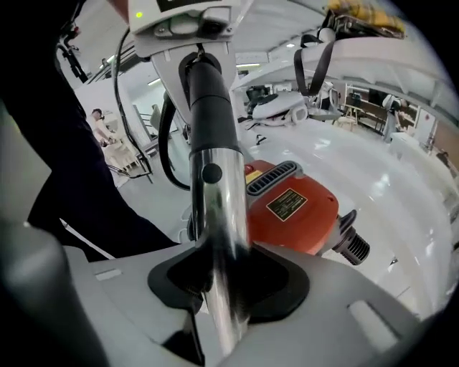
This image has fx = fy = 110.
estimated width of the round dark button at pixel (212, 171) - 15 mm
